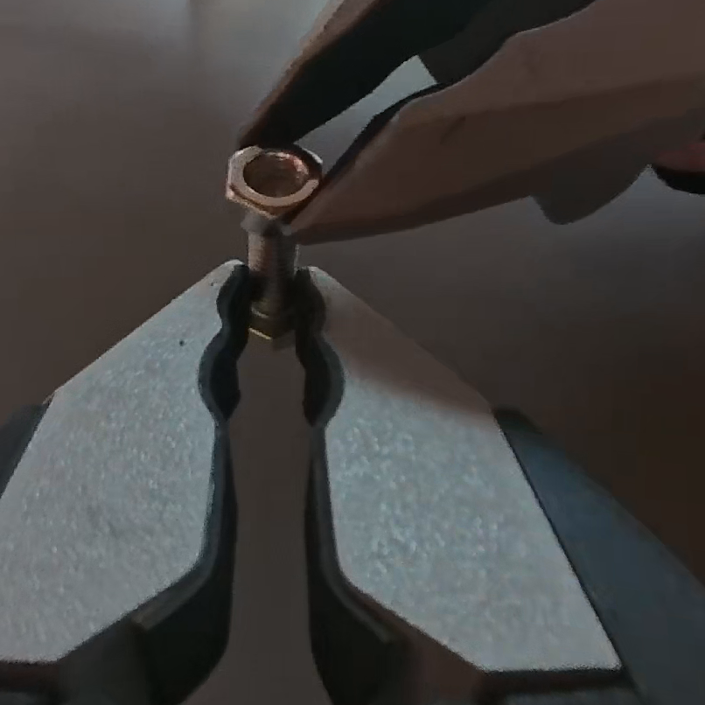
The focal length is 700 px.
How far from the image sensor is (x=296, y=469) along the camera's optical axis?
19.4 cm

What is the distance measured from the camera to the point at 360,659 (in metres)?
0.073

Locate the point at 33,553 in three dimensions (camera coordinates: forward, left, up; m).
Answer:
(0.072, 0.034, -0.021)

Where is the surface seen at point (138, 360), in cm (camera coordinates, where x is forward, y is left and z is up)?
(10.1, 3.2, -0.1)

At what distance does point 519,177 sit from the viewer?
11.1 cm

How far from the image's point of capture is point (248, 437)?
198 mm

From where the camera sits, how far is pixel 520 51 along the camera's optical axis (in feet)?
0.352

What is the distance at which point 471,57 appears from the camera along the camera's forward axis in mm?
148

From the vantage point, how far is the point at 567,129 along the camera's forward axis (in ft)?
0.348

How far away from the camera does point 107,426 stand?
0.089 meters

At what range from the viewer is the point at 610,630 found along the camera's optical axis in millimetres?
71
